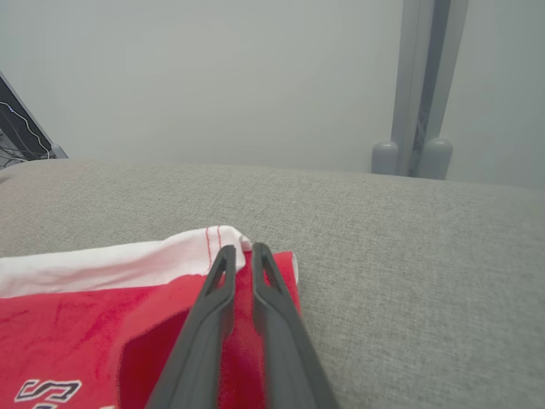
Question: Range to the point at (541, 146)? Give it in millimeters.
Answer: It's 424 mm away.

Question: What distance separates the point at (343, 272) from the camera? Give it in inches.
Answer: Depth: 5.8 in.

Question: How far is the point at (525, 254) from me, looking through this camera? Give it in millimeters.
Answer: I'd estimate 144 mm.

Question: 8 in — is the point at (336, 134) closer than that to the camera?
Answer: no

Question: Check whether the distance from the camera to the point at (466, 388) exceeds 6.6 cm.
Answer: yes

